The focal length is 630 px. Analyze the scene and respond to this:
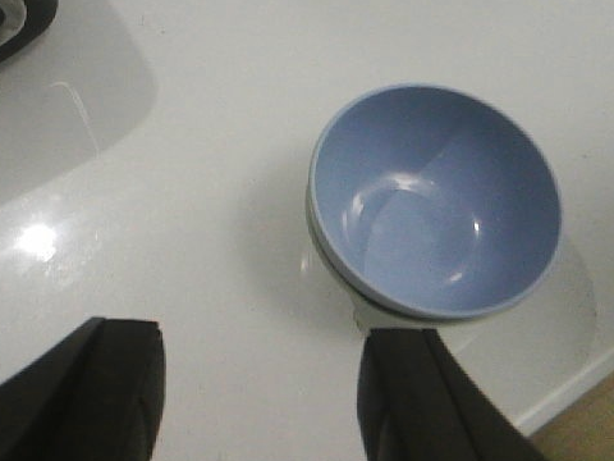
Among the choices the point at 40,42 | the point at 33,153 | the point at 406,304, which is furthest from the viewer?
the point at 40,42

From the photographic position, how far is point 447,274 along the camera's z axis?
0.365m

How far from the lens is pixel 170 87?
43.3cm

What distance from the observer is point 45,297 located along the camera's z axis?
0.371 m

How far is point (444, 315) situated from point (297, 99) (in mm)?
200

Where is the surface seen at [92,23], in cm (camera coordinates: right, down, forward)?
(-15.8, -15.2, 45.4)

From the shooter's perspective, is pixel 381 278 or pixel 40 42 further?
pixel 40 42

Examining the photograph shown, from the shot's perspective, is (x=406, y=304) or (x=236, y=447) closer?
(x=406, y=304)

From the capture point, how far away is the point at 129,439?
3.36 inches

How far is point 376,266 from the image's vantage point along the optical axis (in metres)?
0.357

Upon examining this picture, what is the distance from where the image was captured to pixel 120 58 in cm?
44.2

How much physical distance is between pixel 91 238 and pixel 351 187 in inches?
6.49

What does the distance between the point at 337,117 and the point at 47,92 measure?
0.223 meters

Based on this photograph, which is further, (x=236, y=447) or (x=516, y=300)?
(x=236, y=447)

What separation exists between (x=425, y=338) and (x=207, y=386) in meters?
0.265

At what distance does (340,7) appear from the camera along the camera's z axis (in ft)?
1.517

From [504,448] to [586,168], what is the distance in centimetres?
37.1

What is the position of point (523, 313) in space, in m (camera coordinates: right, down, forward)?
(0.126, 0.048, 0.378)

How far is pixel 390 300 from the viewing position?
296 mm

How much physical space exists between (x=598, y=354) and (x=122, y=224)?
0.957ft

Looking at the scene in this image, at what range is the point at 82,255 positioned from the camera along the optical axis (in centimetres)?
38.3

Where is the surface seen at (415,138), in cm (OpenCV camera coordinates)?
(6.3, -5.4, 37.3)

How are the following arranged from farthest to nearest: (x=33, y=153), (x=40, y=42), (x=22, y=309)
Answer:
(x=40, y=42), (x=33, y=153), (x=22, y=309)
